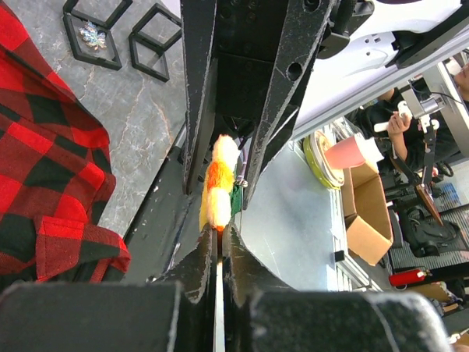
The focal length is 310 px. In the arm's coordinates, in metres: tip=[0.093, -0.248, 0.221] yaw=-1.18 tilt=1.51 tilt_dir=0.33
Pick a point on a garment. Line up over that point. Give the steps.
Garment: at (44, 181)
Going straight down, the gripper lands at: (55, 304)
Gap right in the picture ≈ -0.047 m
Gap up in the picture ≈ 0.108 m
Picture right, in the arm's axes = (cos(yaw), sin(yaw)) = (cos(-1.18), sin(-1.18)) = (0.381, -0.925)
Picture up, in the arm's axes = (-sin(yaw), cos(yaw)) = (0.925, 0.381)
Move = gap right × picture right + gap up × picture up = -0.047 × (0.381, -0.925) + 0.108 × (0.925, 0.381) = (0.082, 0.085) m
New position = tip + move = (0.093, -0.248) + (0.082, 0.085) = (0.175, -0.163) m
Distance to move = √(0.082² + 0.085²) = 0.118 m
Already lined up (within 0.02 m)? 0.118 ≥ 0.02, so no
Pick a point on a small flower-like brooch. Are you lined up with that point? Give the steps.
Small flower-like brooch: at (93, 38)
Going straight down, the gripper lands at: (55, 304)
Gap right in the picture ≈ -0.059 m, ignoring height (the point only appears right of the landing spot because of the viewpoint)
Gap up in the picture ≈ 0.349 m
Picture right, in the arm's axes = (cos(yaw), sin(yaw)) = (cos(-1.18), sin(-1.18)) = (0.381, -0.925)
Picture up, in the arm's axes = (-sin(yaw), cos(yaw)) = (0.925, 0.381)
Move = gap right × picture right + gap up × picture up = -0.059 × (0.381, -0.925) + 0.349 × (0.925, 0.381) = (0.300, 0.188) m
New position = tip + move = (0.093, -0.248) + (0.300, 0.188) = (0.393, -0.060) m
Distance to move = √(0.300² + 0.188²) = 0.354 m
Lined up (within 0.02 m)? 0.354 ≥ 0.02, so no
